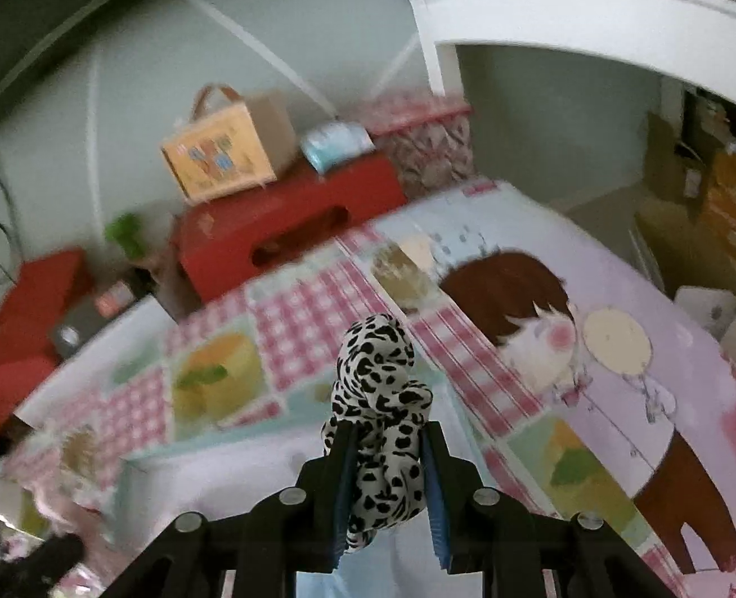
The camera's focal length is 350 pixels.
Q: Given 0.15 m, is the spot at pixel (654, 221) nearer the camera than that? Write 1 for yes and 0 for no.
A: 0
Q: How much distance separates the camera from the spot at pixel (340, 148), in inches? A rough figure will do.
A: 19 in
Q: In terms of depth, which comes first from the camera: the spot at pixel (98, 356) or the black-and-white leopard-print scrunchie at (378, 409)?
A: The black-and-white leopard-print scrunchie at (378, 409)
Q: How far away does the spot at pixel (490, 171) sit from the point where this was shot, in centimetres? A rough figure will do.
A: 86 cm
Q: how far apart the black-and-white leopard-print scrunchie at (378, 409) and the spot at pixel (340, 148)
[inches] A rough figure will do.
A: 17 in
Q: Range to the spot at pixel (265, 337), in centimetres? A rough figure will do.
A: 32 cm
